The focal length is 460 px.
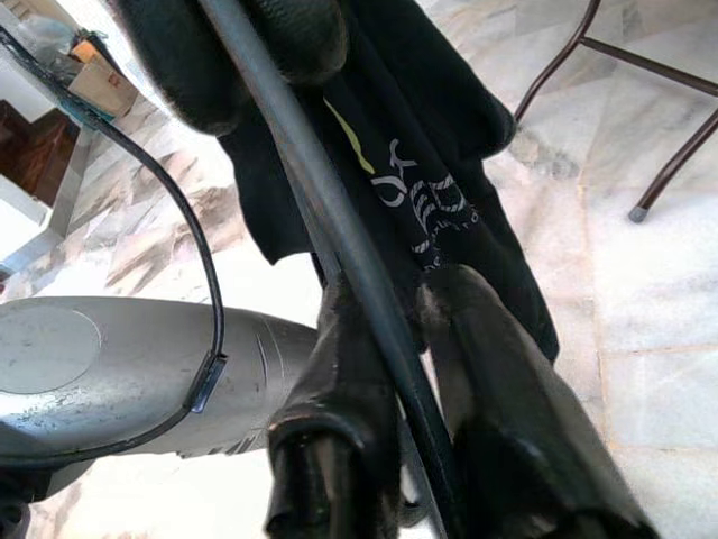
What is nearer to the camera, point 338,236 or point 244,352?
point 338,236

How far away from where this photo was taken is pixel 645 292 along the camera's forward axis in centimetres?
75.5

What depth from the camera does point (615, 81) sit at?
1.02 meters

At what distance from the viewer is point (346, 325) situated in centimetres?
7.2

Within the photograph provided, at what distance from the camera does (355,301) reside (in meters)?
0.08

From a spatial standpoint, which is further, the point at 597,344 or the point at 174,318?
the point at 597,344

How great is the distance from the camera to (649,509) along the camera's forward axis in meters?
0.60

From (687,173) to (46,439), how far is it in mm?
1021

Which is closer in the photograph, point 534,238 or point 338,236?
point 338,236

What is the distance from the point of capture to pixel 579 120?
101.4 cm

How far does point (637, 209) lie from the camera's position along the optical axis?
82.1 cm

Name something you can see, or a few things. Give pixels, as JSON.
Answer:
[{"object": "black garment", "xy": [438, 215]}]

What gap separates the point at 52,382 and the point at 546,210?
920 mm

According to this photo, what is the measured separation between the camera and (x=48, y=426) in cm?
19.9

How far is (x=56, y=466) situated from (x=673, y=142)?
107.4 cm

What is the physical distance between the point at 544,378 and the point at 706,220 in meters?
0.92

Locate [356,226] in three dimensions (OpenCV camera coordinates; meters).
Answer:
(0.000, -0.006, 0.071)

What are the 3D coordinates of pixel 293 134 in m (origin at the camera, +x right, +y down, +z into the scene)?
(-0.011, -0.022, 0.076)
